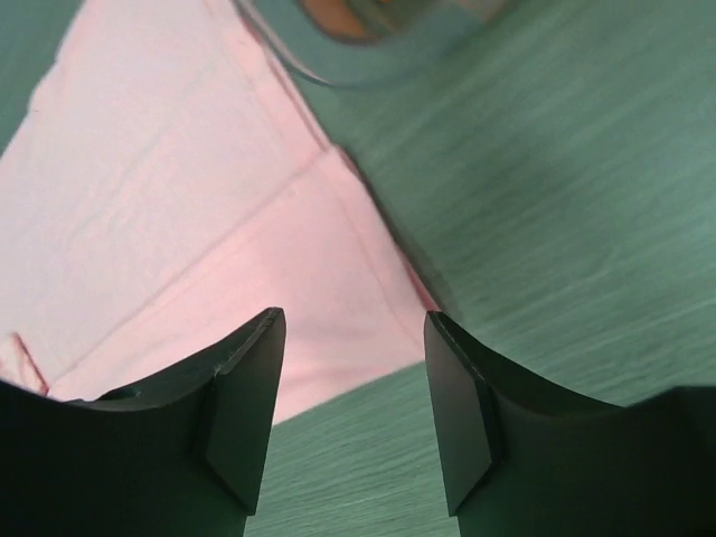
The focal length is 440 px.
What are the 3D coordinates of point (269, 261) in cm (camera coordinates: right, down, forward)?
(-5.6, -0.4, 27.3)

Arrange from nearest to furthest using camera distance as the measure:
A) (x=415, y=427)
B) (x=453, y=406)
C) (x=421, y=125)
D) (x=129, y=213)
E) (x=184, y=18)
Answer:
(x=453, y=406)
(x=421, y=125)
(x=415, y=427)
(x=184, y=18)
(x=129, y=213)

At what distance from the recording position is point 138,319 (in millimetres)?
340

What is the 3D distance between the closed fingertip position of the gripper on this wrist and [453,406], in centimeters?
5.5

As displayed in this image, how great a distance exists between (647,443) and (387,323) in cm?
20.6

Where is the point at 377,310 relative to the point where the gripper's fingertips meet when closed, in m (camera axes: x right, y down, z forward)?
(0.013, 0.006, 0.096)

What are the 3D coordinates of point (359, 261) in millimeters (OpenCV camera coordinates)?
(0, -4, 246)

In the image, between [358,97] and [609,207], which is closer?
[609,207]

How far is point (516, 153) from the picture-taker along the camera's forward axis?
0.656ft

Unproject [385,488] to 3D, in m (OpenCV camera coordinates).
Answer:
(0.016, 0.134, 0.264)

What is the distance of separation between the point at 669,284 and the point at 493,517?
15.3 cm

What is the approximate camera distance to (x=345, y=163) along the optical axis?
239mm

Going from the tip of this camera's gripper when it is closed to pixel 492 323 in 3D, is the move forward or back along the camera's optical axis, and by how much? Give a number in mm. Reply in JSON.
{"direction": "forward", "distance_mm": 69}

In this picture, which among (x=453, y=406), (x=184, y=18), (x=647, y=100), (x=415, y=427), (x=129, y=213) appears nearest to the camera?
(x=453, y=406)

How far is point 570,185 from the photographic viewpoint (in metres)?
0.19

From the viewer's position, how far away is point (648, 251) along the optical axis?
0.18 m

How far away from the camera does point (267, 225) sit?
0.27 metres

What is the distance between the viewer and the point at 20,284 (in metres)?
0.41

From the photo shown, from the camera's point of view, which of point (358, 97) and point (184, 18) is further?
point (184, 18)

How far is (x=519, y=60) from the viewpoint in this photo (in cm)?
19.3

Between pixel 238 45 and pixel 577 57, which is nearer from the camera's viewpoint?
pixel 577 57

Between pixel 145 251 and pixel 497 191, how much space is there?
0.25 metres

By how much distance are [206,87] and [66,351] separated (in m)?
0.28

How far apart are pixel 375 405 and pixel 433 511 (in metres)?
0.07

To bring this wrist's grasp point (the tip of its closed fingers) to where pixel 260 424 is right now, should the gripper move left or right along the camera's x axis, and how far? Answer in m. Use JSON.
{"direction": "left", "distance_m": 0.023}

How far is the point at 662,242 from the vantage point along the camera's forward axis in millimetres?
180

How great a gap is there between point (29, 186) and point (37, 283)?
89mm
